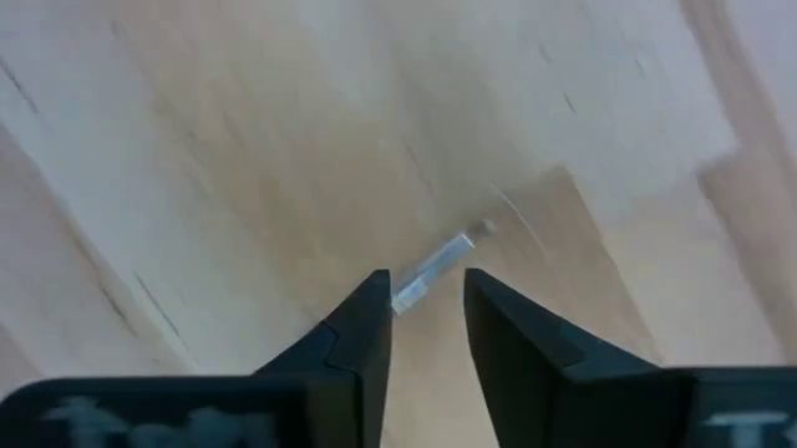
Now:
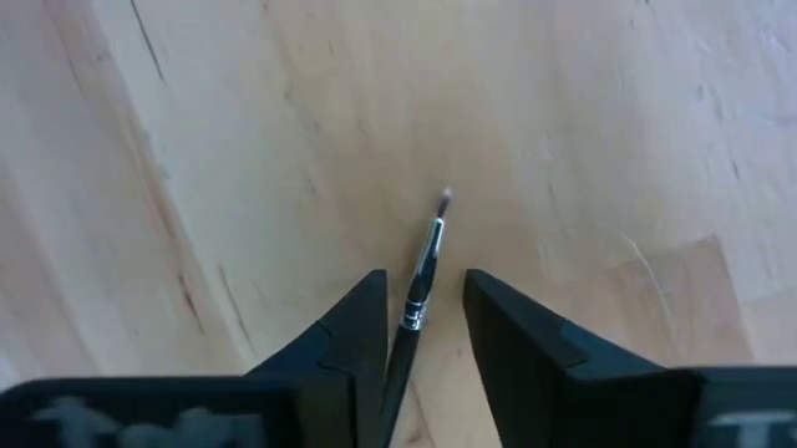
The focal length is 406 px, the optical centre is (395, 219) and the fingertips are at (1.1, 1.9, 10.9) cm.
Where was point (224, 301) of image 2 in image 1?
[151, 308]
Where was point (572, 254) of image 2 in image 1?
[445, 209]
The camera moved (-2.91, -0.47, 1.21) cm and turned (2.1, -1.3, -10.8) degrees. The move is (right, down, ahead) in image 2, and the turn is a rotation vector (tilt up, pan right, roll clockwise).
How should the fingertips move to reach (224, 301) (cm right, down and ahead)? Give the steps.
Same point in image 1: (151, 308)
Lens distortion: small
Without the rotation = (151, 308) rotated by (-2.1, 1.3, 10.8) degrees = (148, 276)
Parallax in x = 148 - 224 = -76 px
Pixels from centre = 148 - 395 = -247 px
Depth = (focal length × move right - pixels from centre × move ahead) / parallax = (406 × (-2.91) - (-247) × 1.21) / (-76) = (-1181.46 - (-298.87)) / (-76) = -882.59 / (-76) = 11.6 cm
Right of the camera = (x - centre x) × depth / focal length = (224 - 395) × 11.6 / 406 = -4.9 cm
Down from the camera = (y - centre y) × depth / focal length = (301 - 219) × 11.6 / 406 = 2.3 cm
From the fingertips = (right, down, depth) - fingertips = (-4.9, 2.3, 11.6) - (1.1, 1.9, 10.9) = (-6.0, 0.4, 0.7) cm
Would the fingertips close on that exact spot? no
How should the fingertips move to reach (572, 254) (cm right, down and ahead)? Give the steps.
Same point in image 1: (445, 209)
Lens distortion: small
Without the rotation = (445, 209) rotated by (-2.1, 1.3, 10.8) degrees = (454, 234)
Parallax in x = 454 - 572 = -118 px
Pixels from centre = 454 - 395 = 59 px
Depth = (focal length × move right - pixels from centre × move ahead) / parallax = (406 × (-2.91) - 59 × 1.21) / (-118) = (-1181.46 - 71.39) / (-118) = -1252.85 / (-118) = 10.6 cm
Right of the camera = (x - centre x) × depth / focal length = (572 - 395) × 10.6 / 406 = 4.6 cm
Down from the camera = (y - centre y) × depth / focal length = (254 - 219) × 10.6 / 406 = 0.9 cm
From the fingertips = (right, down, depth) - fingertips = (4.6, 0.9, 10.6) - (1.1, 1.9, 10.9) = (3.5, -1.0, -0.3) cm
Would the fingertips close on that exact spot? maybe
